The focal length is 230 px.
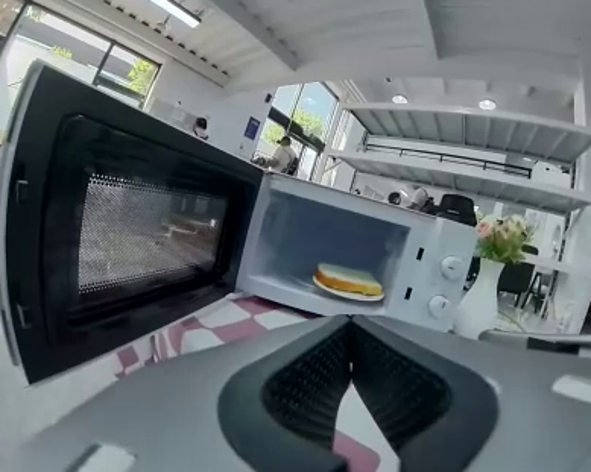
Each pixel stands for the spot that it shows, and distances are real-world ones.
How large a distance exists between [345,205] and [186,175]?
0.852 ft

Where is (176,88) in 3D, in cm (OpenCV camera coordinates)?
(-205.0, -228.9, 324.6)

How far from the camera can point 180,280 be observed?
12.39 inches

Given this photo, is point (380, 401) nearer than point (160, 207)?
Yes

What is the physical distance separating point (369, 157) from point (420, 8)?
1.301 metres

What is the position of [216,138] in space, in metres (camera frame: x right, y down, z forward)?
(-1.488, -1.710, 3.983)

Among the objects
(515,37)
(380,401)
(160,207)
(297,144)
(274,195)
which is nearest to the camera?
(380,401)

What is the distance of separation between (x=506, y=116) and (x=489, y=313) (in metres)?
1.340

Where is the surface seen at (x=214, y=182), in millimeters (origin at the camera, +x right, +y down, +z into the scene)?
(-115, -73, 323)

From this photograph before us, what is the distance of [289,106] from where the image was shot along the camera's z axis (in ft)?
15.166

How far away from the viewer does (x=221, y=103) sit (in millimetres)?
3809

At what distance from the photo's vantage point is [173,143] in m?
0.230

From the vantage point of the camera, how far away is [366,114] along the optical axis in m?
1.690

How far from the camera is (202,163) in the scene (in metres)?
0.283

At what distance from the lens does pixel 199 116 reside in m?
3.630

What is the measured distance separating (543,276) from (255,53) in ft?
15.047

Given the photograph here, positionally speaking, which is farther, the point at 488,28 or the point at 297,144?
the point at 297,144

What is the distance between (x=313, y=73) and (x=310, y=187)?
9.931ft

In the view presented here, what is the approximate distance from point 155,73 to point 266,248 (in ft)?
13.949

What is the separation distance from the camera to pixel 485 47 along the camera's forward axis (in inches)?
48.57

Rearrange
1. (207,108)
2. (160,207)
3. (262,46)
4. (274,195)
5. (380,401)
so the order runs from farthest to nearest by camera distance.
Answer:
(207,108) → (262,46) → (274,195) → (160,207) → (380,401)

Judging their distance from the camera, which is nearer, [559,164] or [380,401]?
[380,401]

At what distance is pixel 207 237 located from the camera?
35.3cm
